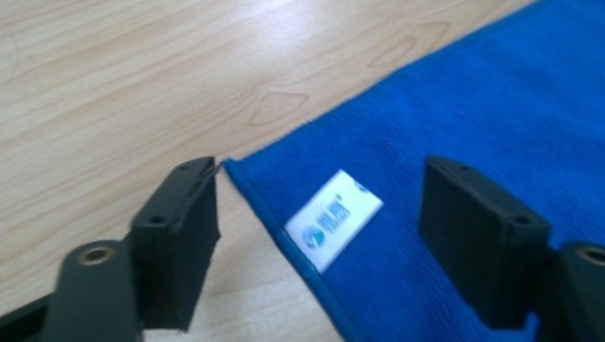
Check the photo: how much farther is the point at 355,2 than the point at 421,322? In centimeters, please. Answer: About 8.6 centimetres.
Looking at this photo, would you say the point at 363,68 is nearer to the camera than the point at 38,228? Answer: No
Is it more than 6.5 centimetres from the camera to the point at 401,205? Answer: Yes
